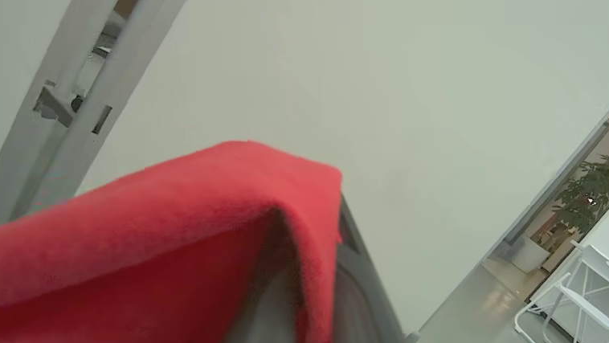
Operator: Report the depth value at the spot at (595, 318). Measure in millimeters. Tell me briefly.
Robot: Roughly 2359 mm from the viewpoint.
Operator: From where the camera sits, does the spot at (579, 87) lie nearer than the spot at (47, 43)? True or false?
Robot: False
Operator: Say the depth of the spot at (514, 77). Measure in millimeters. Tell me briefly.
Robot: Somewhere near 672 mm.
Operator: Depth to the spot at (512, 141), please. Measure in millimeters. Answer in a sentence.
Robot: It's about 767 mm away.
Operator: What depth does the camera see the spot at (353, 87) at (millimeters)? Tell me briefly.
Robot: About 536 mm from the camera.
